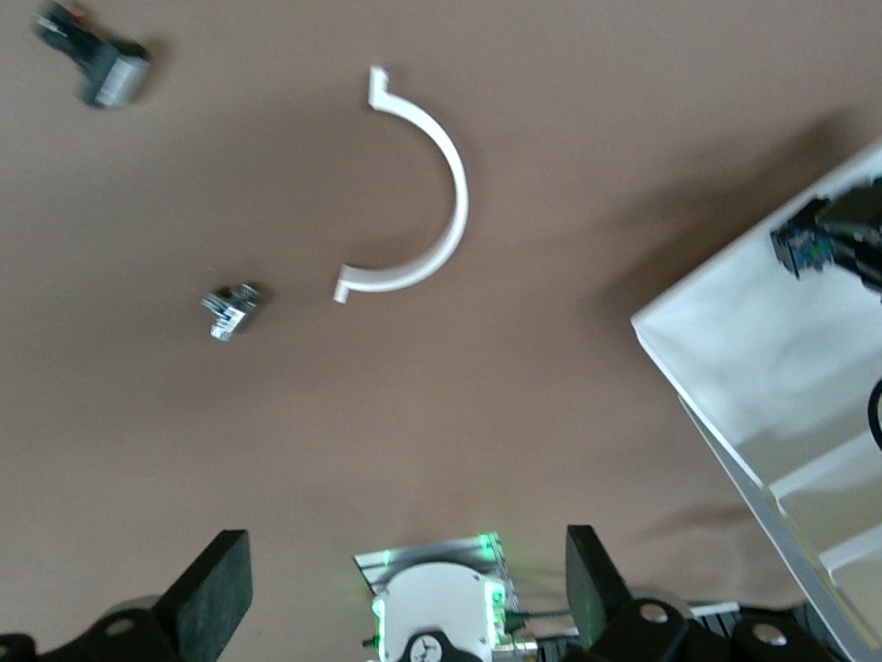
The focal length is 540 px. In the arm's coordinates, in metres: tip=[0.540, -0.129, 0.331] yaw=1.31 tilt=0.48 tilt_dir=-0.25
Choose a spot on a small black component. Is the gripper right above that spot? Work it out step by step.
Small black component: pixel (115, 65)
Spot straight below the gripper: (426, 194)
Offset right in the picture ≈ -0.211 m
Offset up in the picture ≈ 0.105 m
Picture right, in the arm's axes = (cos(yaw), sin(yaw)) = (cos(1.31), sin(1.31)) = (0.258, 0.966)
Picture up, in the arm's axes = (-sin(yaw), cos(yaw)) = (-0.966, 0.258)
Move = offset right × picture right + offset up × picture up = -0.211 × (0.258, 0.966) + 0.105 × (-0.966, 0.258) = (-0.156, -0.177) m
Goal = tip + move = (0.540, -0.129) + (-0.156, -0.177) = (0.384, -0.306) m
Length of the move = √((-0.156)² + (-0.177)²) = 0.236 m
Lined up (within 0.02 m)? 0.236 ≥ 0.02, so no
